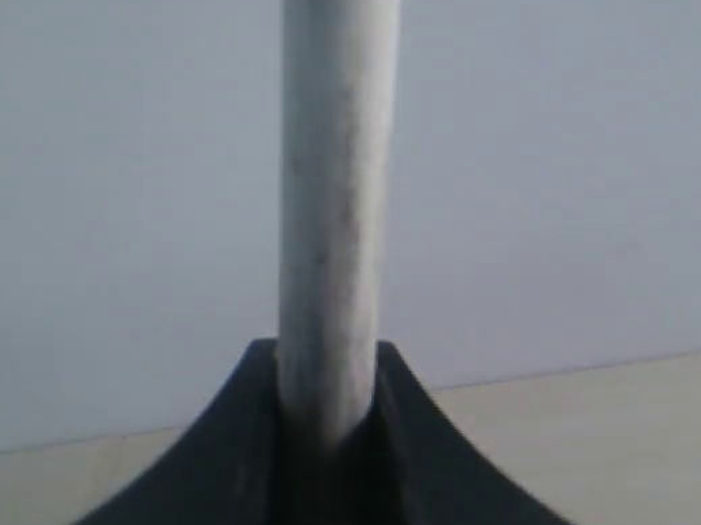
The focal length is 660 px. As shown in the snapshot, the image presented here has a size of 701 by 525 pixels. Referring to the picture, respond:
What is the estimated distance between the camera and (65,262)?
1.831 ft

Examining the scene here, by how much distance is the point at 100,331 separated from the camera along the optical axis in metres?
0.60

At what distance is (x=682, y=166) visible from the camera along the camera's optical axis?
523mm

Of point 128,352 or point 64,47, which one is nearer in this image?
point 64,47

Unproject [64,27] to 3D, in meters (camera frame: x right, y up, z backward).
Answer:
(-0.195, 0.160, -0.438)

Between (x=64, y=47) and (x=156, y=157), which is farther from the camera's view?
(x=156, y=157)

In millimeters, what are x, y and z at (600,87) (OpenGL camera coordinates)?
(180, 127, -484)

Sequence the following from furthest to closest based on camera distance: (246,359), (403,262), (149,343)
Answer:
(149,343), (403,262), (246,359)

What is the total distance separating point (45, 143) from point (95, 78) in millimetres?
70

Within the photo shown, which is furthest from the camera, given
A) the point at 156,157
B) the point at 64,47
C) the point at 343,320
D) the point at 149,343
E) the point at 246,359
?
the point at 149,343

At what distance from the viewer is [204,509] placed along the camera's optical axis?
68 millimetres

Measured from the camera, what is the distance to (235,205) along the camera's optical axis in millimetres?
529

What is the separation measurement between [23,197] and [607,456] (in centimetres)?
50.6

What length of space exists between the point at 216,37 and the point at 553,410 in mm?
421

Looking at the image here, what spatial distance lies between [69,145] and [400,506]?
1.592ft

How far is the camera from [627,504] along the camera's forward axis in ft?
1.69

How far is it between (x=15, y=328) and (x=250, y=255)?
0.757 feet

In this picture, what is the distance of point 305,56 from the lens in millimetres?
69

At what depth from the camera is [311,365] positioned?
0.09m

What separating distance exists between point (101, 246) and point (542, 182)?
0.36 metres

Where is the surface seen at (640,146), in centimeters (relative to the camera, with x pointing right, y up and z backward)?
(22.0, 8.9, -51.2)

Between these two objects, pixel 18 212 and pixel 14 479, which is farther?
pixel 14 479

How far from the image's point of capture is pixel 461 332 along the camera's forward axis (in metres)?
0.61
